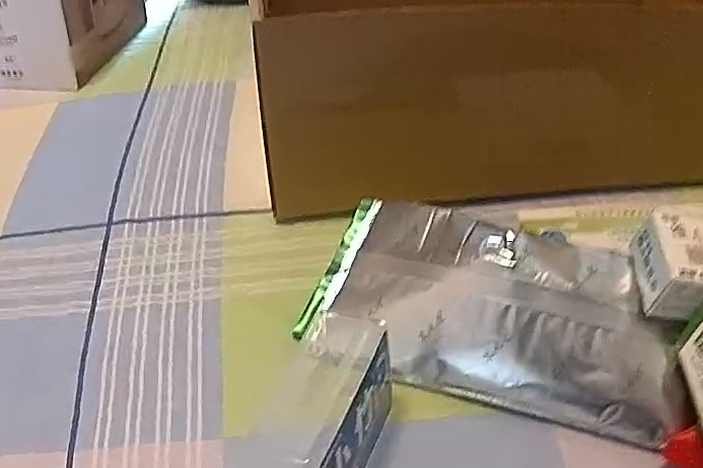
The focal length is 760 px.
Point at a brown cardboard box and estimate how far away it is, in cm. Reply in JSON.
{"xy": [445, 54], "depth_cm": 37.6}
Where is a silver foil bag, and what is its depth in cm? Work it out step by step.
Location: (513, 319)
Edge pixels: (495, 406), (541, 234)
Apparent span = √((541 - 495)² + (406 - 234)²) = 178 px
Real span ≈ 8.0 cm
Distance = focal length × real span / apparent span = 760 × 8.0 / 178 = 34.2 cm
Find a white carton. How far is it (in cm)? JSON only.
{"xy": [688, 259], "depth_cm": 29.6}
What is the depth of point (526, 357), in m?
0.324
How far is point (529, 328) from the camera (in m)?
0.323
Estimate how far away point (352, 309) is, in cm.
35.7
